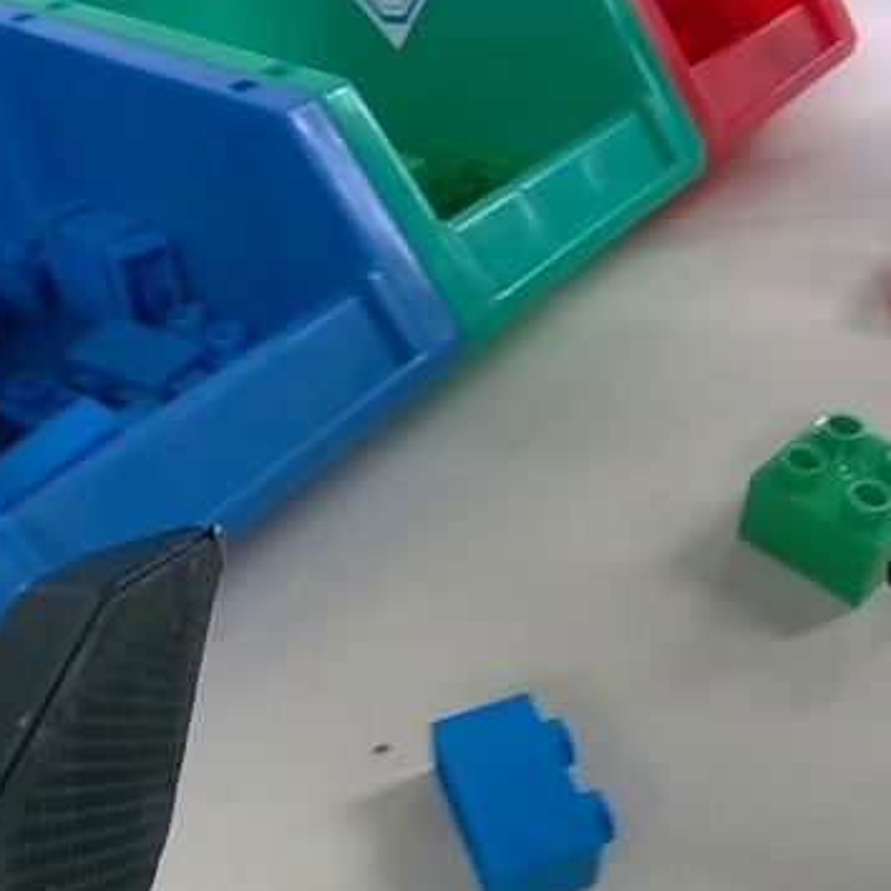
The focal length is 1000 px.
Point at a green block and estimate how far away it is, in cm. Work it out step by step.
Pixel: (844, 489)
Opposite edges: (800, 573), (880, 436)
Size in pixels = sqrt((880 - 800)^2 + (573 - 436)^2) = 159 px
Real size: about 3.7 cm
Distance from the camera = focal length * real size / size in pixels = 1000 * 3.7 / 159 = 23.3 cm
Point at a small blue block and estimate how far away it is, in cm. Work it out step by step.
Pixel: (534, 829)
Opposite edges: (459, 824), (569, 782)
Size in pixels = sqrt((569 - 459)^2 + (824 - 782)^2) = 118 px
Real size: about 2.0 cm
Distance from the camera = focal length * real size / size in pixels = 1000 * 2.0 / 118 = 16.9 cm
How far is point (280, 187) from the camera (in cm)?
23.1
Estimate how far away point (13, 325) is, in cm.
28.2
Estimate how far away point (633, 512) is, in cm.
24.1
